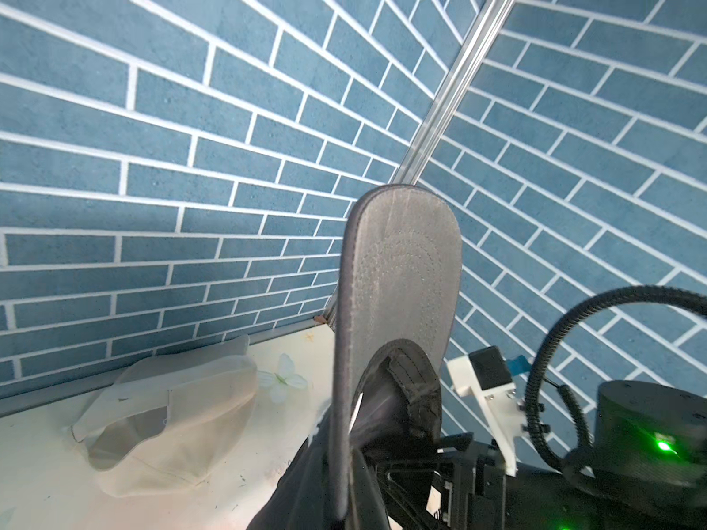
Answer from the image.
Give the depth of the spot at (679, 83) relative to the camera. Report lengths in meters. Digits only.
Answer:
0.424
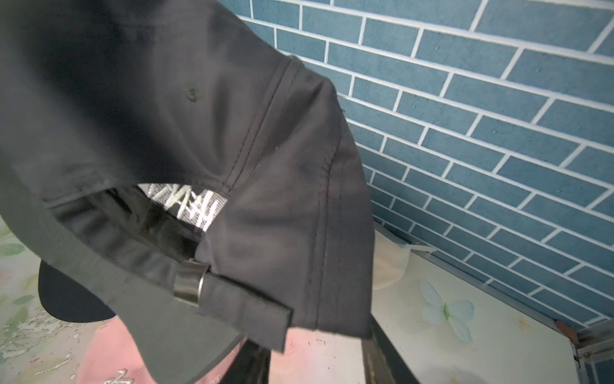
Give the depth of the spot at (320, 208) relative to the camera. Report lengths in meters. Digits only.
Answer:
0.093
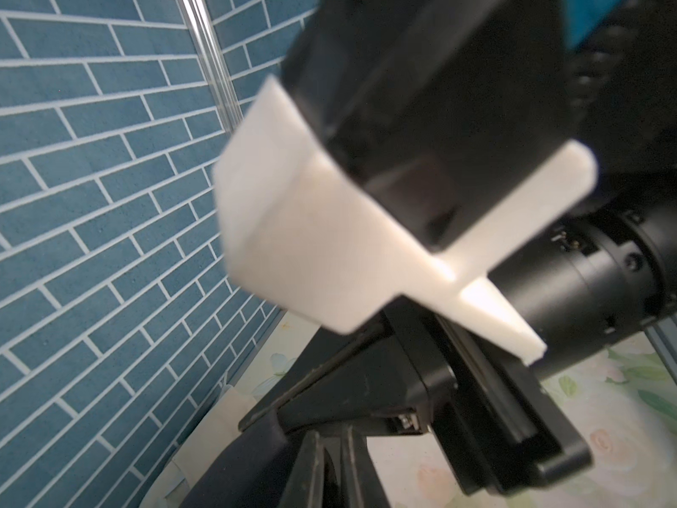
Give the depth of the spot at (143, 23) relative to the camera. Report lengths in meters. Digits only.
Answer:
0.463
